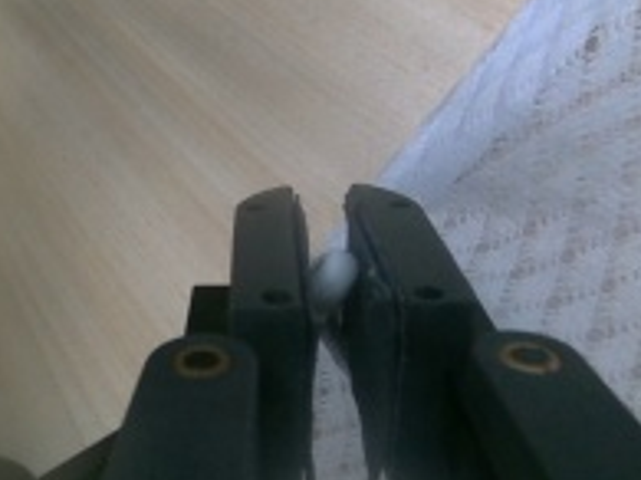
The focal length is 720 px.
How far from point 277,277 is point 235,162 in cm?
6.9

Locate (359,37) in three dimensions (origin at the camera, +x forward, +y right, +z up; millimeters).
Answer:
(136, 7, 39)

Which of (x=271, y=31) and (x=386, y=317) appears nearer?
(x=386, y=317)

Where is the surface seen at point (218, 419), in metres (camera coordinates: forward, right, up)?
(0.059, -0.008, -0.015)

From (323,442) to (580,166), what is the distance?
5.7cm

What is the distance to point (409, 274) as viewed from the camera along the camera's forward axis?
77 mm

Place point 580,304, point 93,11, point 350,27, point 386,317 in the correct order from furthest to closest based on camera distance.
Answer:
point 93,11 > point 350,27 > point 580,304 > point 386,317

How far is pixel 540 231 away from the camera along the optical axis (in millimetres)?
113

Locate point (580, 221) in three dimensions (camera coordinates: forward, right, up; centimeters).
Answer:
(11.1, 3.9, 0.3)

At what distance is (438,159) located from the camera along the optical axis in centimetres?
12.3

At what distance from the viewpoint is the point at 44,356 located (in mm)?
154

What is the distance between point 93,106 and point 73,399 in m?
0.068

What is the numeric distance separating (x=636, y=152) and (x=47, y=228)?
12.4cm

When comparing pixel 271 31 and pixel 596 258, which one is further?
pixel 271 31

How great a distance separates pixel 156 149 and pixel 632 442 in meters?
0.119

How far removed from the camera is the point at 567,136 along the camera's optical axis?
0.376 ft

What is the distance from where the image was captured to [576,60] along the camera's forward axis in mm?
117

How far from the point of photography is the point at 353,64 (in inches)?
5.34

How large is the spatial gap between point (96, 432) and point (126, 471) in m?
0.098

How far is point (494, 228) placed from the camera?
116mm

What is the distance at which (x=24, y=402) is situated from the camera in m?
0.154

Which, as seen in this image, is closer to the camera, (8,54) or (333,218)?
(333,218)

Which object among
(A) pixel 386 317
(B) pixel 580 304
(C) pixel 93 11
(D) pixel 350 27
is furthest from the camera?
(C) pixel 93 11
